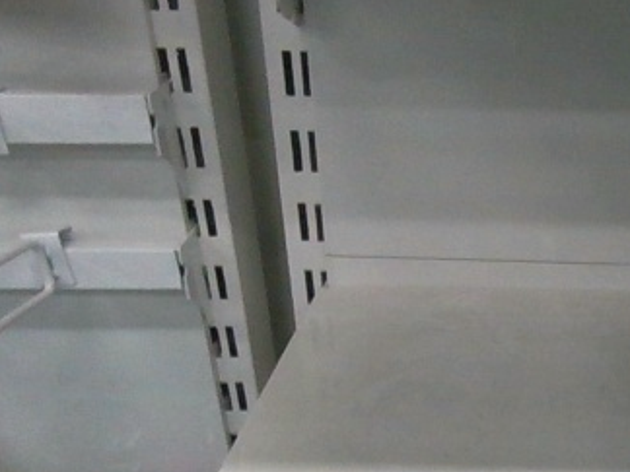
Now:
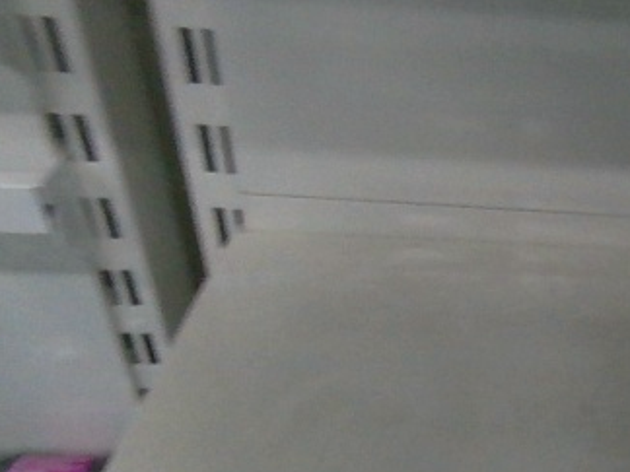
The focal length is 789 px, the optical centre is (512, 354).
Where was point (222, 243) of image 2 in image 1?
[309, 299]
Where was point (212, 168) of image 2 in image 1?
[306, 237]
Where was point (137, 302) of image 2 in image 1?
[235, 354]
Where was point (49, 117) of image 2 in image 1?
[186, 202]
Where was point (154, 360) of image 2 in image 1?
[244, 407]
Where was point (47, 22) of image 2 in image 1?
[193, 131]
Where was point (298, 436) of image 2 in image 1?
[383, 410]
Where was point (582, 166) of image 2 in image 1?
[594, 224]
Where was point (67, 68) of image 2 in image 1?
[203, 165]
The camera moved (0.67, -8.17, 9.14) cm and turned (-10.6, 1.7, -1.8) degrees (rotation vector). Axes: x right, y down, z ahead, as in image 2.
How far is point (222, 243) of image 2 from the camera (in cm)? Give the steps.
Same point in image 1: (309, 299)
Lens distortion: small
Without the rotation = (309, 299) rotated by (10.6, -1.7, 1.8) degrees = (281, 140)
Disparity in y = 140 - 243 = -103 px
Pixels from centre = 140 - 354 = -214 px
Depth = (focal length * move down - pixels from centre * move ahead) / disparity = (789 * (-8.17) - (-214) * 9.14) / (-103) = (-6446.13 - (-1955.96)) / (-103) = -4490.17 / (-103) = 43.6 cm
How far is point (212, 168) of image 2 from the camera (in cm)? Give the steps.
Same point in image 1: (306, 237)
Lens distortion: small
Without the rotation = (306, 237) rotated by (10.6, -1.7, 1.8) degrees = (277, 73)
Disparity in y = 73 - 168 = -95 px
Pixels from centre = 73 - 354 = -281 px
Depth = (focal length * move down - pixels from centre * move ahead) / disparity = (789 * (-8.17) - (-281) * 9.14) / (-95) = (-6446.13 - (-2568.34)) / (-95) = -3877.79 / (-95) = 40.8 cm
